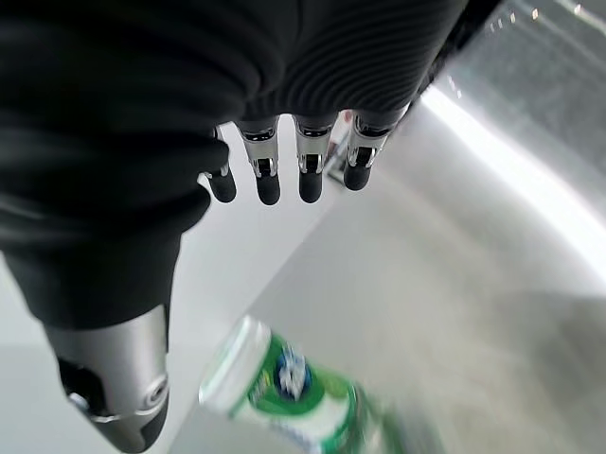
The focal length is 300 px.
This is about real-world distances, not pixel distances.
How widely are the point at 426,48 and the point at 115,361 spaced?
99 millimetres

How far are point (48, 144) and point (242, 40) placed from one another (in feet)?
0.109

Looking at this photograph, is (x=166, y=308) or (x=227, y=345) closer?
(x=166, y=308)

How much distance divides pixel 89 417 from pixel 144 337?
0.082 feet

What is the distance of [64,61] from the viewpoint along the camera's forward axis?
0.123ft

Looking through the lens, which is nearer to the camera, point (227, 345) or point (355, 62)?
point (355, 62)

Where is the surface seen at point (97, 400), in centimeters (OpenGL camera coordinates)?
(-4.1, -3.4, -6.4)

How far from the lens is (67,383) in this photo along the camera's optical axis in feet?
0.203

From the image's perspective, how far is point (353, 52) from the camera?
2.74 inches

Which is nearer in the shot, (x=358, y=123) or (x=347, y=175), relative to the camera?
(x=358, y=123)

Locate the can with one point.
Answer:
(294, 388)

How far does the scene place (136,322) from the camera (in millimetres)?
60

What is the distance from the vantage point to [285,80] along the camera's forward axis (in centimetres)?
7.5

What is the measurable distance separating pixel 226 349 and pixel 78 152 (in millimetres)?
147

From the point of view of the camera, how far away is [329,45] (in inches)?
2.60

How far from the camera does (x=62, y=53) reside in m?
0.037

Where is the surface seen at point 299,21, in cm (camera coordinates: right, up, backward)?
(0.2, 4.2, -5.6)

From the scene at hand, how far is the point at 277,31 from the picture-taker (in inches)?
2.06
